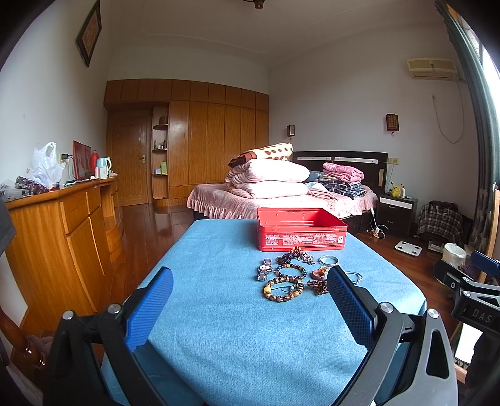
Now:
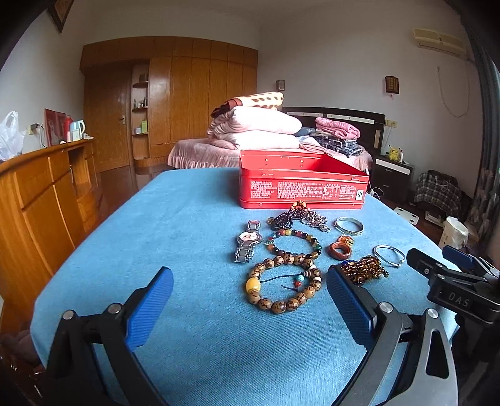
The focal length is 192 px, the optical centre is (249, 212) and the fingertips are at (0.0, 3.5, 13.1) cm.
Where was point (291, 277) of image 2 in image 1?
[287, 287]
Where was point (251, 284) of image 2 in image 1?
[266, 289]
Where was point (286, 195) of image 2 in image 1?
[288, 243]
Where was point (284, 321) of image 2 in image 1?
[282, 305]
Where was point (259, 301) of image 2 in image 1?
[270, 296]
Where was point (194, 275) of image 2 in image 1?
[235, 286]
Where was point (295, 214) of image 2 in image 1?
[293, 254]
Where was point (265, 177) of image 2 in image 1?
[275, 232]
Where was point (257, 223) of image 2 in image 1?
[269, 260]
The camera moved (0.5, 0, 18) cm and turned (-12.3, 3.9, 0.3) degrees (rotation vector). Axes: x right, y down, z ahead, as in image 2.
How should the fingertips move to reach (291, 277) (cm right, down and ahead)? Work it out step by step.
Match in image 1: (287, 287)
Lens distortion: too large to triangulate
Depth ≈ 18.1 cm
Right of the camera ≈ 4.2 cm
Down from the camera ≈ 6.5 cm
Offset = (right, down, depth) − fingertips = (4.2, 6.5, 18.1) − (0.0, 3.5, 13.1) = (4.2, 3.0, 5.0) cm
Would closing now pinch that exact spot? no
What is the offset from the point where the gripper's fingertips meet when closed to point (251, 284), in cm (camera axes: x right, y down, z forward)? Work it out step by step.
Match in image 1: (266, 289)
Lens distortion: too large to triangulate
Depth ≈ 16.1 cm
Right of the camera ≈ 0.2 cm
Down from the camera ≈ 6.3 cm
Offset = (right, down, depth) − fingertips = (0.2, 6.3, 16.1) − (0.0, 3.5, 13.1) = (0.2, 2.8, 3.0) cm
Would closing now pinch that exact spot? no
